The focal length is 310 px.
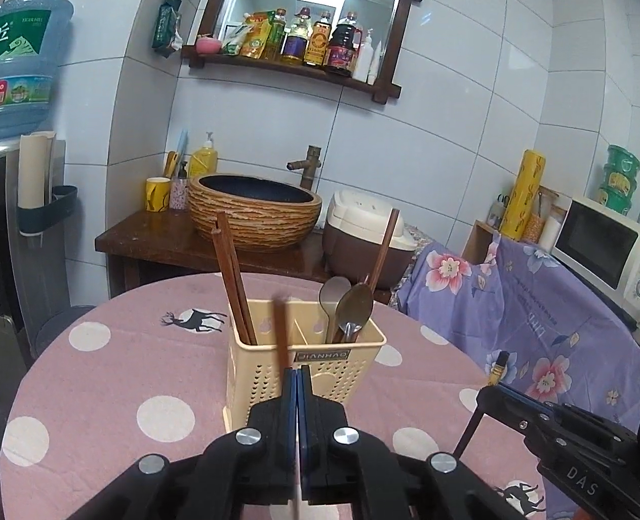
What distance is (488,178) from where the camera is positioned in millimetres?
1169

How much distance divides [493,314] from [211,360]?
831mm

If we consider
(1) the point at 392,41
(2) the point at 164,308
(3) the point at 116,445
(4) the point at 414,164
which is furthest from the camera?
(4) the point at 414,164

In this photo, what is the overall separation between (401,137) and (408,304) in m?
0.66

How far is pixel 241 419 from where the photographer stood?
27.3 centimetres

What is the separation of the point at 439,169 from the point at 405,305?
660 millimetres

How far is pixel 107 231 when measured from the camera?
71.0cm

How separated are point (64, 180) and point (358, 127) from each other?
3.220 feet

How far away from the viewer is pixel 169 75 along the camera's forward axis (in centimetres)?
84.6

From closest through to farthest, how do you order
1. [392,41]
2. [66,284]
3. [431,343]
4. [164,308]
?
[164,308], [431,343], [66,284], [392,41]

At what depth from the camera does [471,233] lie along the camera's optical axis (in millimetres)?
1257

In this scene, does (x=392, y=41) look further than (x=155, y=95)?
Yes

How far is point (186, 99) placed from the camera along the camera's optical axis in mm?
956

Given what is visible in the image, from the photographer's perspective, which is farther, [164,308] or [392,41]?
[392,41]

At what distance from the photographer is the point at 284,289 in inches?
25.77

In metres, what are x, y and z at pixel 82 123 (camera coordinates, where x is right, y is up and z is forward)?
(-0.615, 0.392, 0.590)

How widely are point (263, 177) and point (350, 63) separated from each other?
0.52 m

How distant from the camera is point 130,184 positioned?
0.80 m

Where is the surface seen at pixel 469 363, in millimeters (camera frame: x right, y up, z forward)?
(315, -204, 566)

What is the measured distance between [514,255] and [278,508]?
1076 millimetres

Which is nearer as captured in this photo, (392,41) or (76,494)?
(76,494)

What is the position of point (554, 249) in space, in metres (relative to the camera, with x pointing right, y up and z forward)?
(0.834, 0.064, 0.876)

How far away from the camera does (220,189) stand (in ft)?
3.08
